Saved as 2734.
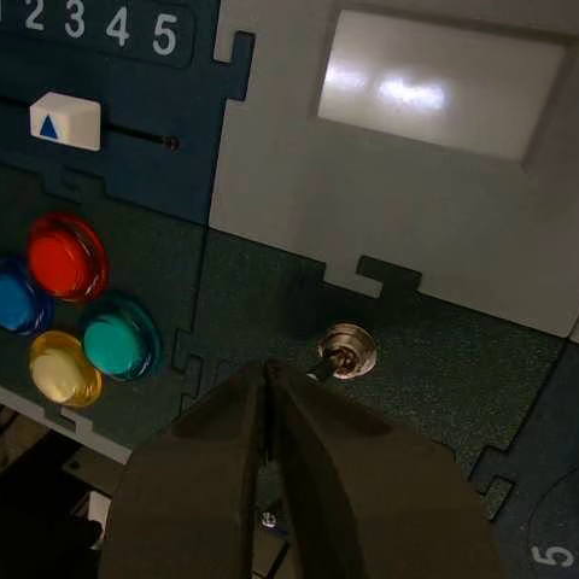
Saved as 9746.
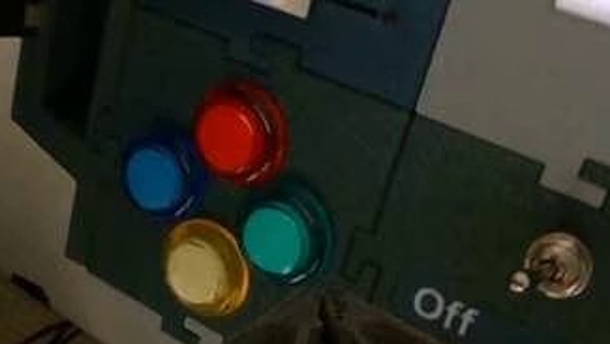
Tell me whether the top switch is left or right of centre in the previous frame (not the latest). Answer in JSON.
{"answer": "left"}

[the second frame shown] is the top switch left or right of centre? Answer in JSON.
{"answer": "right"}

